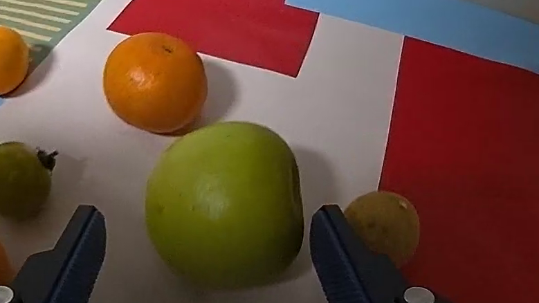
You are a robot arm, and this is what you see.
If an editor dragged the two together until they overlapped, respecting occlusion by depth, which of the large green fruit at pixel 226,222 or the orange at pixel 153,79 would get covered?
the orange

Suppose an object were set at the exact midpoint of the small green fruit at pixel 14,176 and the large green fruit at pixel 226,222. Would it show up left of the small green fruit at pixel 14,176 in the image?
no

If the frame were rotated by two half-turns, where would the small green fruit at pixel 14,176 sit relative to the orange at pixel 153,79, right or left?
left

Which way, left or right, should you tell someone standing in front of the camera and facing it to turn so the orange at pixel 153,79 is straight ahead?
right

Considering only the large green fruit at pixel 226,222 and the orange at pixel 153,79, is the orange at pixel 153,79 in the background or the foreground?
the background

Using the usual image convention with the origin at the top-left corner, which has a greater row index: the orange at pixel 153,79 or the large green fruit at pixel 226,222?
the large green fruit

